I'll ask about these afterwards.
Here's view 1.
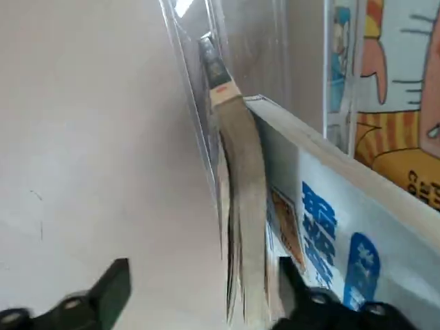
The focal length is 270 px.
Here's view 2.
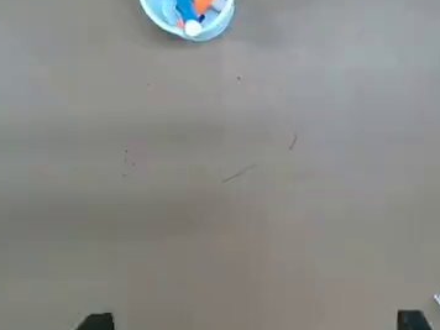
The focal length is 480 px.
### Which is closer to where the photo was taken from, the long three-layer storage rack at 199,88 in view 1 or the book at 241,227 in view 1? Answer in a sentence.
Between the book at 241,227 in view 1 and the long three-layer storage rack at 199,88 in view 1, the nearer to the camera turns out to be the book.

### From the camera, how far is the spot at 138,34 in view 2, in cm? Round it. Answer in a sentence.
The spot at 138,34 in view 2 is at a depth of 56 cm.

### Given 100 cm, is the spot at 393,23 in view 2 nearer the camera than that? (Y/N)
Y

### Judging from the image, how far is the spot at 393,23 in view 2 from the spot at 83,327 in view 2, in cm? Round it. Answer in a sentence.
The segment joining the spot at 393,23 in view 2 and the spot at 83,327 in view 2 has a length of 50 cm.

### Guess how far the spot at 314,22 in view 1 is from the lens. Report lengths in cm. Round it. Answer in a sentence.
The depth of the spot at 314,22 in view 1 is 27 cm.

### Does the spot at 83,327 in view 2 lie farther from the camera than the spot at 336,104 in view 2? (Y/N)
N

